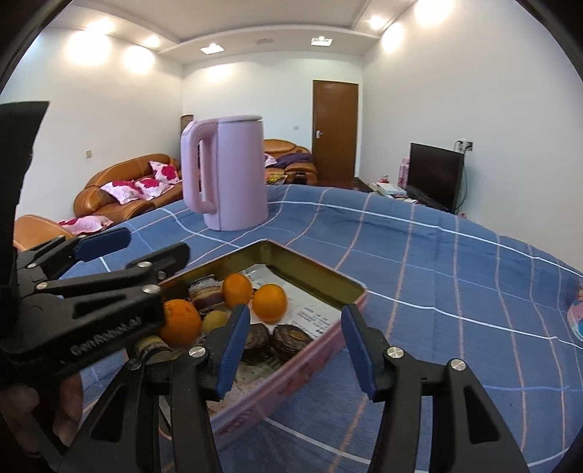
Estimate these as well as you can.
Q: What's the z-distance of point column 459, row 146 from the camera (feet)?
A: 3.9 feet.
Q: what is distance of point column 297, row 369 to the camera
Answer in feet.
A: 0.4 feet.
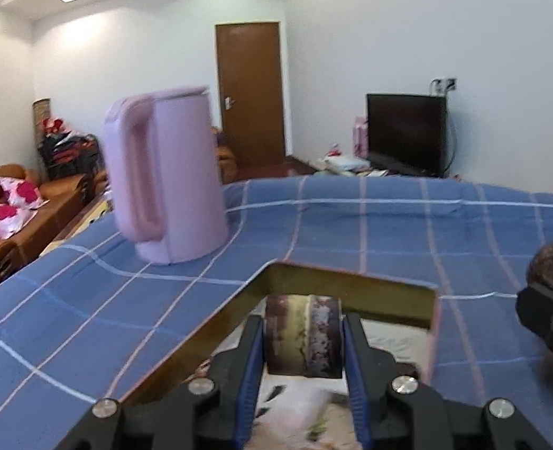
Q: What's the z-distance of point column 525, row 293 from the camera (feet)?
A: 0.3 feet.
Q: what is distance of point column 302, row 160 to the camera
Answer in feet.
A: 13.6 feet.
